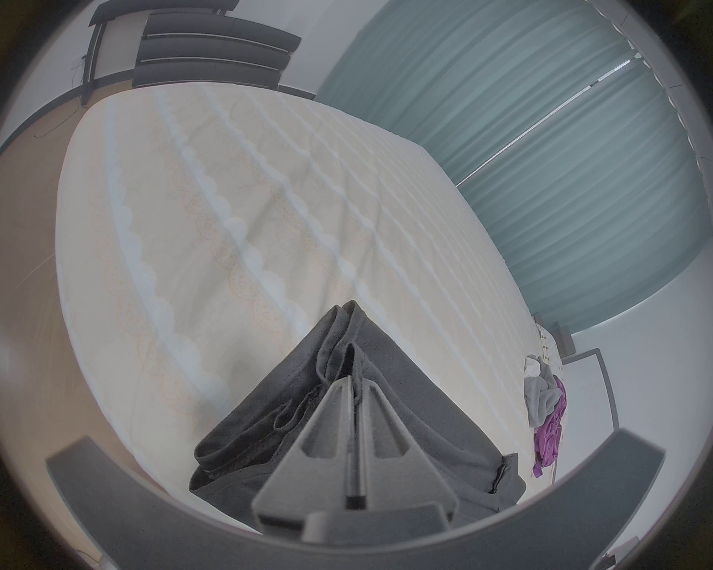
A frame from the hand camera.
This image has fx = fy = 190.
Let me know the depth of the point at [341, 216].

~22.4 centimetres

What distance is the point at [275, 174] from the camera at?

~18.9 centimetres

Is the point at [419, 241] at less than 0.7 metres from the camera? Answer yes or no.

Yes

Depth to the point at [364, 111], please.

~143.3 centimetres

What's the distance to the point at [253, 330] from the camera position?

~12.1 centimetres

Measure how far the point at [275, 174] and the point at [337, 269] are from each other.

~13.0 centimetres

